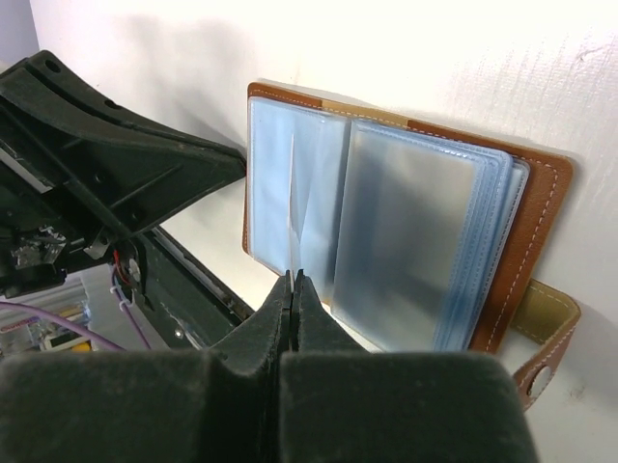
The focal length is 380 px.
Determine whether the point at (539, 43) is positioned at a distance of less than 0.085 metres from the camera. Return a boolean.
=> false
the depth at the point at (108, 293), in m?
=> 0.619 metres
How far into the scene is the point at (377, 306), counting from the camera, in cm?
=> 16.8 centimetres
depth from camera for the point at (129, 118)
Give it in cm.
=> 21.4 centimetres
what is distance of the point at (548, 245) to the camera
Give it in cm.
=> 12.1 centimetres
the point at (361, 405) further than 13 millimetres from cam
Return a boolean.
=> true
